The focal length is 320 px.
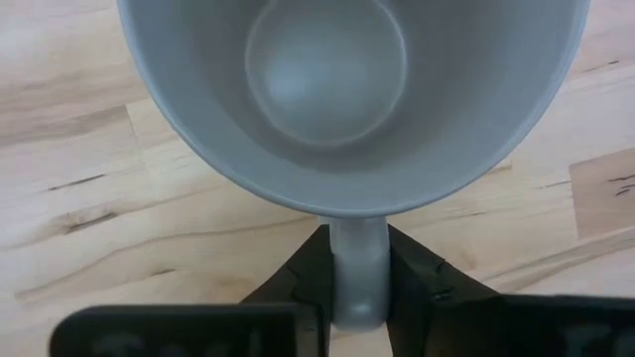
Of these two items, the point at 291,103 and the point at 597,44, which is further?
the point at 597,44

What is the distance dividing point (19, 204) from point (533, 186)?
26.7cm

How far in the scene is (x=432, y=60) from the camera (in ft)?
0.387

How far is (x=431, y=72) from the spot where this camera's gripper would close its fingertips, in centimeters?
6.6

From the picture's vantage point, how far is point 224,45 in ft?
0.376

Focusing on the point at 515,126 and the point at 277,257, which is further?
the point at 277,257

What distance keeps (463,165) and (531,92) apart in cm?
2.4

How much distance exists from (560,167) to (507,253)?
2.15 inches

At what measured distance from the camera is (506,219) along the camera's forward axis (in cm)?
17.5

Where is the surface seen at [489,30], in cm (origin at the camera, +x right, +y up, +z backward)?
(5.1, 4.4, -9.4)

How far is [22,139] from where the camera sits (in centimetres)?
15.5

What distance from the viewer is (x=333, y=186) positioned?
82 mm

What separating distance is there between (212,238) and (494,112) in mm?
139

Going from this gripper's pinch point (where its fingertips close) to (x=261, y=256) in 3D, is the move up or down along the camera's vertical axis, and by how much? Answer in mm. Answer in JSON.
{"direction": "down", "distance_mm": 22}

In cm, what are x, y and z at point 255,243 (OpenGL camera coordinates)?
(-3.3, -3.3, -16.9)

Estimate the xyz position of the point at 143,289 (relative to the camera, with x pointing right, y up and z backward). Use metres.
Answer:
(-0.092, -0.058, -0.168)

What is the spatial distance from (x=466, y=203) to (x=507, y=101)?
10.1 centimetres

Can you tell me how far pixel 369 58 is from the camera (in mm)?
133

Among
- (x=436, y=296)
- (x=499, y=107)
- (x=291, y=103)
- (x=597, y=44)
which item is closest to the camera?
(x=436, y=296)

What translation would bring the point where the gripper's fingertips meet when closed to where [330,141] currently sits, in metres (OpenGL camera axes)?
(-0.005, 0.034, -0.022)

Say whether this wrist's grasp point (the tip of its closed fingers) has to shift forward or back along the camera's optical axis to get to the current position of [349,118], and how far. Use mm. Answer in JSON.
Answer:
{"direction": "forward", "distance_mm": 23}

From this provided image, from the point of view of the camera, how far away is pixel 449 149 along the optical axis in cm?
8.7

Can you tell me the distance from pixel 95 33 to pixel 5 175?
83 mm

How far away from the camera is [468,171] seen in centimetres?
7.6

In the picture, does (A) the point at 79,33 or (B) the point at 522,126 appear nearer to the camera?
(B) the point at 522,126

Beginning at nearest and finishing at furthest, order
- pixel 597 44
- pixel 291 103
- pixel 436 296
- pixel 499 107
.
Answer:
pixel 436 296
pixel 499 107
pixel 291 103
pixel 597 44

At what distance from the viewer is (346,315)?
0.082 meters
